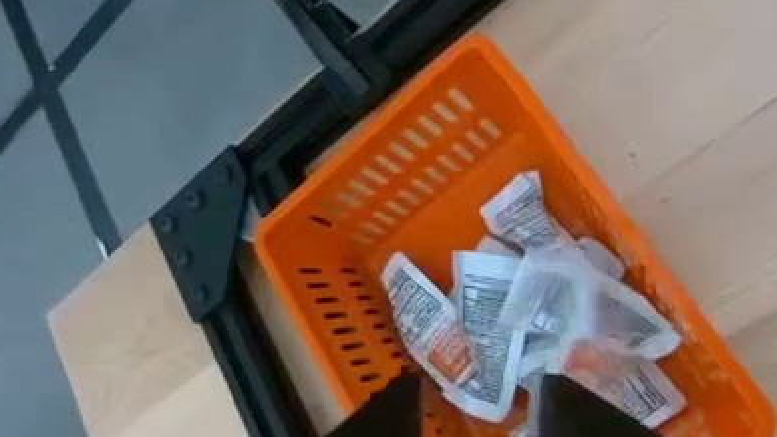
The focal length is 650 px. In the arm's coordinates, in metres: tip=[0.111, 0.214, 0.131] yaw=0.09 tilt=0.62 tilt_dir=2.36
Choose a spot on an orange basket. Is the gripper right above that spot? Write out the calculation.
Orange basket: pixel (392, 197)
Going straight down, the gripper lands at: (614, 386)
Gap right in the image ≈ -0.080 m
Gap up in the image ≈ 0.075 m
Image right, in the arm's axes = (cos(yaw), sin(yaw)) = (cos(0.09), sin(0.09)) = (0.996, 0.090)
Image up, in the arm's axes = (-sin(yaw), cos(yaw)) = (-0.090, 0.996)
Move = gap right × image right + gap up × image up = -0.080 × (0.996, 0.090) + 0.075 × (-0.090, 0.996) = (-0.086, 0.068) m
New position = tip + move = (0.111, 0.214) + (-0.086, 0.068) = (0.025, 0.282) m
Distance to move = √((-0.086)² + 0.068²) = 0.110 m
Lined up (within 0.02 m)? 0.110 ≥ 0.02, so no
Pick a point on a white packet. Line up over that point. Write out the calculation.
White packet: pixel (432, 332)
Going straight down, the gripper lands at: (614, 386)
Gap right in the image ≈ -0.066 m
Gap up in the image ≈ 0.021 m
Image right, in the arm's axes = (cos(yaw), sin(yaw)) = (cos(0.09), sin(0.09)) = (0.996, 0.090)
Image up, in the arm's axes = (-sin(yaw), cos(yaw)) = (-0.090, 0.996)
Move = gap right × image right + gap up × image up = -0.066 × (0.996, 0.090) + 0.021 × (-0.090, 0.996) = (-0.068, 0.015) m
New position = tip + move = (0.111, 0.214) + (-0.068, 0.015) = (0.043, 0.229) m
Distance to move = √((-0.068)² + 0.015²) = 0.070 m
Lined up to begin with (within 0.02 m)? 0.070 ≥ 0.02, so no
